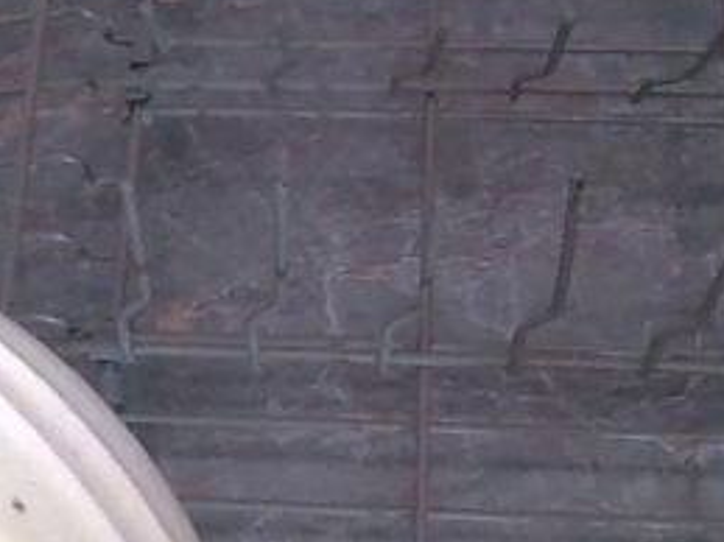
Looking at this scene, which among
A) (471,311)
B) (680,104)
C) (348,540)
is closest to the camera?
(348,540)

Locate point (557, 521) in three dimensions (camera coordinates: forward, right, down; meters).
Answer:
(0.388, 0.070, 0.090)

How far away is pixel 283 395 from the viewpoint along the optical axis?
15.97 inches

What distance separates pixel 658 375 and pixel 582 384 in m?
0.028

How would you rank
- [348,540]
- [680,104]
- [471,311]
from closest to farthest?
[348,540] < [471,311] < [680,104]

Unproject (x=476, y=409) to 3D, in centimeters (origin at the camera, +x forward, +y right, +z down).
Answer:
(40.2, 4.2, 5.1)

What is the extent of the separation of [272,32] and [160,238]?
0.328 feet

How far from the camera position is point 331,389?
0.406 metres

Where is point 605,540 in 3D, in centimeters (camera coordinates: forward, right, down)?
(38.5, 8.6, 9.6)

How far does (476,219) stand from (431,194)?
2.0 centimetres

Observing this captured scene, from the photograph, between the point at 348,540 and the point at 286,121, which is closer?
the point at 348,540

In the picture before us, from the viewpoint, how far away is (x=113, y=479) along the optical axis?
0.285ft

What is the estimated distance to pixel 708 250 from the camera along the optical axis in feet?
1.387

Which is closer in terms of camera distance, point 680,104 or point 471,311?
point 471,311

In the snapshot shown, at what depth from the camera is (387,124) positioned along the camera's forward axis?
1.454 feet

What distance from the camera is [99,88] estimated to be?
1.475 ft

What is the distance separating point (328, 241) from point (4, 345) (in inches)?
13.34

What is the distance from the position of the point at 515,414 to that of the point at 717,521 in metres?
0.079

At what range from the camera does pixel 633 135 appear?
439 millimetres

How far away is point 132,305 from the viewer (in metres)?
0.412

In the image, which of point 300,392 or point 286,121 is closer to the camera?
point 300,392

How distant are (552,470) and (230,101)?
0.194m

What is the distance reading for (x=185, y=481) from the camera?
1.295 feet
